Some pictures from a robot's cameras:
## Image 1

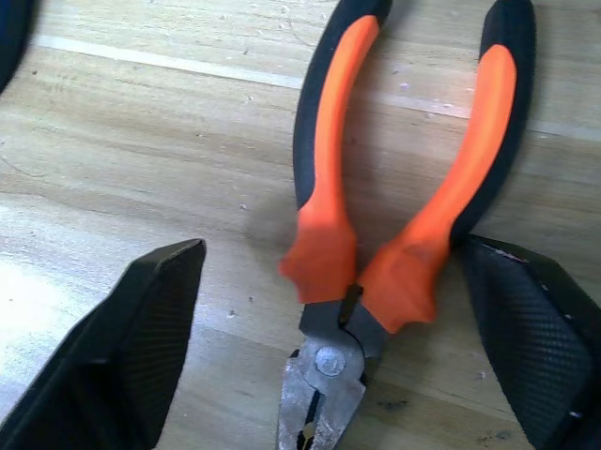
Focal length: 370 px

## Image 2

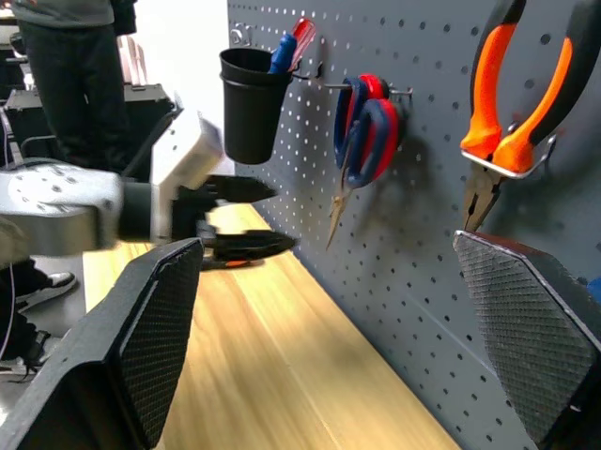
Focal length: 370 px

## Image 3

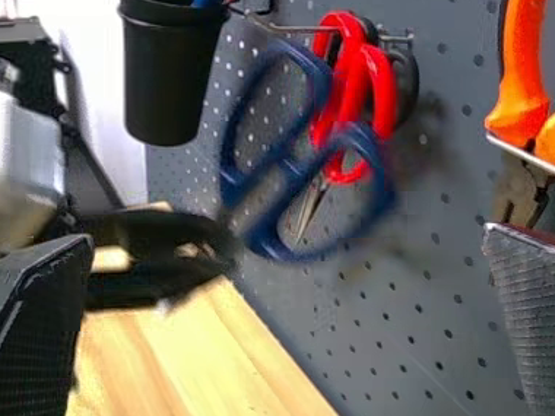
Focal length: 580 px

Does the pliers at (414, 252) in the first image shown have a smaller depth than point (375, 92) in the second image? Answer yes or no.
Yes.
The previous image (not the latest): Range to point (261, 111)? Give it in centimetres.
Approximately 41.3 centimeters.
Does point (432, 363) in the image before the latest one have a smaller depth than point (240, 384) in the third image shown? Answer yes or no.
Yes.
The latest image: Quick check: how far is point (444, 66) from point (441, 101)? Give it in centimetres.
Approximately 1.8 centimeters.
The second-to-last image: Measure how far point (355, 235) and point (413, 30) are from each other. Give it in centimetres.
Approximately 21.9 centimeters.
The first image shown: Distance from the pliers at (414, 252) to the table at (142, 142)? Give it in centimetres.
Approximately 9.6 centimeters.
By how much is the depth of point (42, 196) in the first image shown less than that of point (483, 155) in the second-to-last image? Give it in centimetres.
8.4 centimeters.
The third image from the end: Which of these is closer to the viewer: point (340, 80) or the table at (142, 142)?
Point (340, 80).
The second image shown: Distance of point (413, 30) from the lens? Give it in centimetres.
Approximately 29.0 centimeters.
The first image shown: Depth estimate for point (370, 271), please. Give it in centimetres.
Approximately 9.2 centimeters.
